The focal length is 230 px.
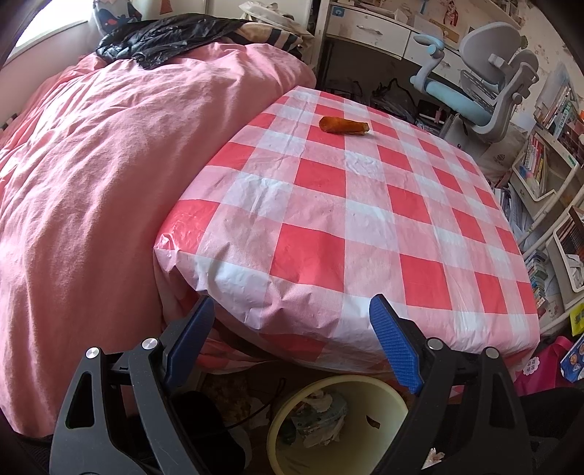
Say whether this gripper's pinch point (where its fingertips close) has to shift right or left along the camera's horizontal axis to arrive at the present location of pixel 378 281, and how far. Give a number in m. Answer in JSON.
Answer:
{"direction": "right", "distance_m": 0.071}

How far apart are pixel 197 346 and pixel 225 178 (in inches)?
6.66

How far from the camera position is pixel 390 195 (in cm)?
24.8

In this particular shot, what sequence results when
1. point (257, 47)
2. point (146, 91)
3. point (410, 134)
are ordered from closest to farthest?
1. point (146, 91)
2. point (410, 134)
3. point (257, 47)

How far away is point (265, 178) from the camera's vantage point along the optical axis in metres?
0.224

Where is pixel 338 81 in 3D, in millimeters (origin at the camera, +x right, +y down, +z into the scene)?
(341, -1104, 1293)

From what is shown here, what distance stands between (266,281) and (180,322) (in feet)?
0.250

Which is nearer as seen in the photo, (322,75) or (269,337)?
(269,337)

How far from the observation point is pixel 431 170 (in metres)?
0.317

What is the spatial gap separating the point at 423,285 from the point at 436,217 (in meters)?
0.113

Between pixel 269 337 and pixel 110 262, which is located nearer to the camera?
pixel 110 262

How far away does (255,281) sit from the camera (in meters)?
0.154

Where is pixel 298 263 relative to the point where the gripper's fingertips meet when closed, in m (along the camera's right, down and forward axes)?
(0.006, -0.015, 0.037)

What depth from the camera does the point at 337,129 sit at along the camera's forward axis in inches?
12.49

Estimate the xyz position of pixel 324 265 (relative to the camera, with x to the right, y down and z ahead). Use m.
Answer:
(0.026, 0.021, 0.171)

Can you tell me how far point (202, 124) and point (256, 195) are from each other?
132 millimetres

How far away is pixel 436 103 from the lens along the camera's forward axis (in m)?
1.189

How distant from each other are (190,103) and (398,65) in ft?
5.431

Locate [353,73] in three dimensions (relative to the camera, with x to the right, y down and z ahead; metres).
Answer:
(0.464, -1.201, 1.287)

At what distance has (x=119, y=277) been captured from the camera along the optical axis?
0.135 metres

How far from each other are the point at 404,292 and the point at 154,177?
0.805 ft

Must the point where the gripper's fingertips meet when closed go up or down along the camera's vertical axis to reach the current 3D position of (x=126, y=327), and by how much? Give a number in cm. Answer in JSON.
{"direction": "down", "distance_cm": 3.6}

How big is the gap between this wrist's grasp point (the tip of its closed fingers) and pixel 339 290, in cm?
4.6

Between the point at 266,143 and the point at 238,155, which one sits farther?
the point at 266,143

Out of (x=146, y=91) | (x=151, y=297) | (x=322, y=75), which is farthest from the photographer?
(x=322, y=75)

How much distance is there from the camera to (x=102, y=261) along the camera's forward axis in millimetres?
125

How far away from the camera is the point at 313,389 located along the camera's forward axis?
0.256 meters
